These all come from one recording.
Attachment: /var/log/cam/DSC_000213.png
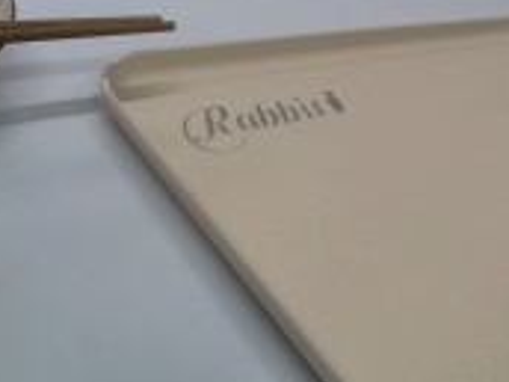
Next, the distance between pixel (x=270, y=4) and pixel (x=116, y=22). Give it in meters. about 0.175 m
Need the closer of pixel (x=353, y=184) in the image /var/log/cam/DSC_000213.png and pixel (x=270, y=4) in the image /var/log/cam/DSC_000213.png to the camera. pixel (x=353, y=184) in the image /var/log/cam/DSC_000213.png
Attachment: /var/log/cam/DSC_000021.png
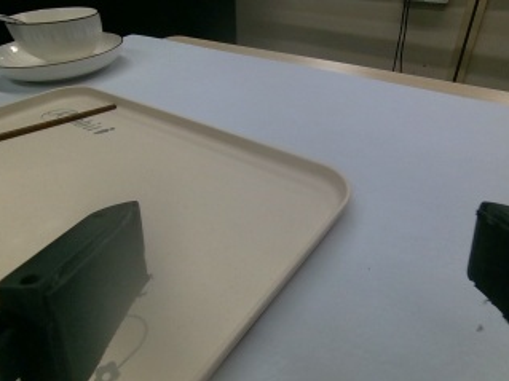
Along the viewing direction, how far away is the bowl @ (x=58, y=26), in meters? about 0.446 m
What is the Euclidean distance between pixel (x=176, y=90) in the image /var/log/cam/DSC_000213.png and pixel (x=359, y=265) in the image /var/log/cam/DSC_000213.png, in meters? about 0.120 m
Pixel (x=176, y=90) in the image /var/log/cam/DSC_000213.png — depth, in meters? about 0.303 m
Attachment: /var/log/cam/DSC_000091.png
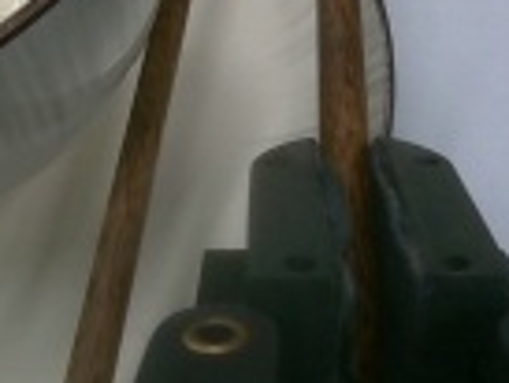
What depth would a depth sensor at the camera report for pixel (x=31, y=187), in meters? about 0.163 m
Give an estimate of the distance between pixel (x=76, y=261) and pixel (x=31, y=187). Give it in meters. about 0.019 m
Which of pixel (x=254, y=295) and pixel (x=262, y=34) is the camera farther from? pixel (x=262, y=34)
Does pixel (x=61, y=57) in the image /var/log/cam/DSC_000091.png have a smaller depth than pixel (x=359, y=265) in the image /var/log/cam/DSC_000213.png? yes
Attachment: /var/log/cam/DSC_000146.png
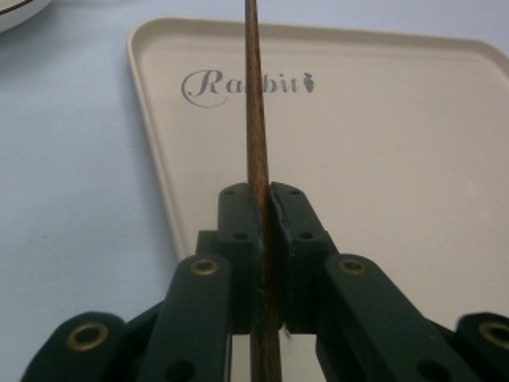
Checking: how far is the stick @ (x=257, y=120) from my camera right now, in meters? about 0.125 m
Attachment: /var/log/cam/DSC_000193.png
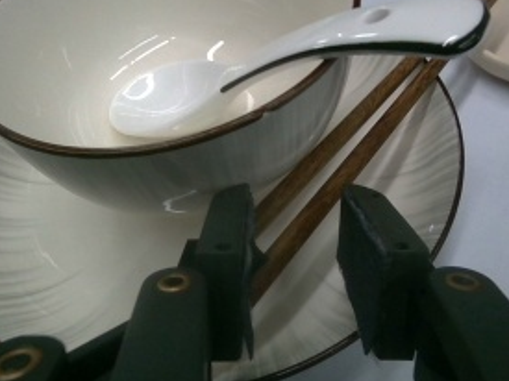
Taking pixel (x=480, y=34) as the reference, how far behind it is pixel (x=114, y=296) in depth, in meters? about 0.064 m
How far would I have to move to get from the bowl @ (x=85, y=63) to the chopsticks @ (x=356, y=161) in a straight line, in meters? about 0.106 m
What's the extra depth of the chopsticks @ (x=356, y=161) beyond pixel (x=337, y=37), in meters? about 0.034 m
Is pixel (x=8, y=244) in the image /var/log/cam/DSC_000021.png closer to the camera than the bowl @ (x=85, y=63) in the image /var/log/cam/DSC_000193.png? no
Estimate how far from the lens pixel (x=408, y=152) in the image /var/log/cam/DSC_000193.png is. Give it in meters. about 0.148 m
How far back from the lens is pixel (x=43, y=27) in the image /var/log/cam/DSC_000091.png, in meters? about 0.100 m
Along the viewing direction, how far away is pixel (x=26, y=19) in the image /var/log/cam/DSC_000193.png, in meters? about 0.137 m
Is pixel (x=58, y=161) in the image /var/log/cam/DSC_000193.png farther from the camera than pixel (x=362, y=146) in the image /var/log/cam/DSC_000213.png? no
